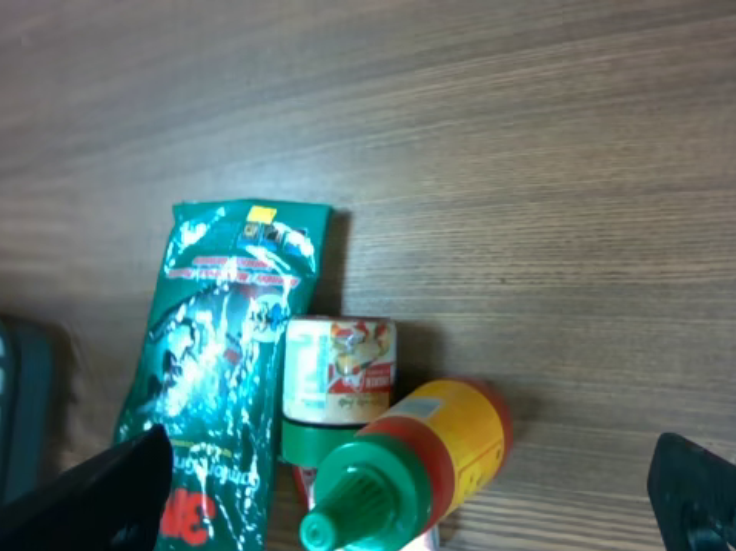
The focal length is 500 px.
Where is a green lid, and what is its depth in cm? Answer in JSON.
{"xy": [369, 516], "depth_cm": 15.7}
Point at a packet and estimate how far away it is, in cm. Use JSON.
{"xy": [238, 273], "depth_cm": 34.3}
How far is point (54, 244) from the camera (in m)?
0.461
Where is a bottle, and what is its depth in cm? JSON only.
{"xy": [395, 478], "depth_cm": 17.0}
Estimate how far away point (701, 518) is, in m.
0.079
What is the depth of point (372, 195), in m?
0.351
